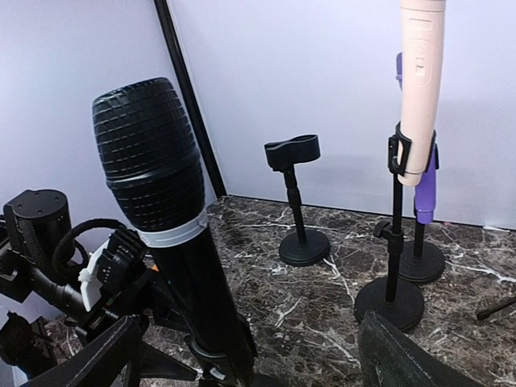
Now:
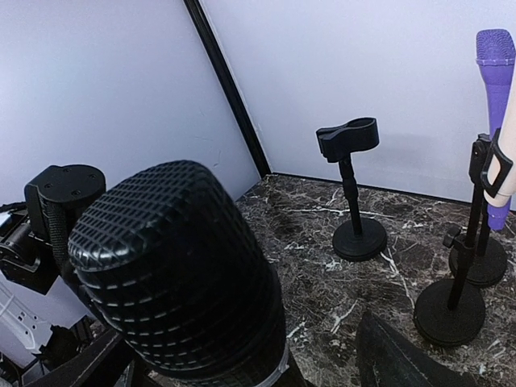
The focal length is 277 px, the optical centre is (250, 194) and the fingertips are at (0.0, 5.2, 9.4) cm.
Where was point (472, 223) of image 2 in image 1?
[396, 211]
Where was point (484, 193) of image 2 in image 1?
[398, 177]
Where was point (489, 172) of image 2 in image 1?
[398, 155]
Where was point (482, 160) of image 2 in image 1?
[394, 149]
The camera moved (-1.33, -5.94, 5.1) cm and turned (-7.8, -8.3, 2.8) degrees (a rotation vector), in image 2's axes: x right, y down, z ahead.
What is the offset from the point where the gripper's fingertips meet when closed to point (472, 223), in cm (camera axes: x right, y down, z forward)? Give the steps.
In image 1: (396, 211)
Lens distortion: too large to triangulate
Depth by eye ≈ 22.4 cm
Right of the camera ≈ 23.4 cm
Down from the camera ≈ 3.1 cm
Offset = (right, down, depth) - fingertips = (23.4, 3.1, 22.4) - (0.0, 5.2, 9.4) = (23.4, -2.1, 13.0) cm
Is that point where the fingertips would close? no
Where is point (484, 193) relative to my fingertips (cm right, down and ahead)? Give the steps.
In image 1: (398, 177)
Lens distortion: too large to triangulate
Depth by eye ≈ 17.5 cm
Right of the camera ≈ 19.8 cm
Down from the camera ≈ 0.0 cm
Offset = (right, down, depth) - fingertips = (19.8, 0.0, 17.5) - (0.0, 5.2, 9.4) = (19.8, -5.2, 8.1) cm
Is that point where the fingertips would close? no
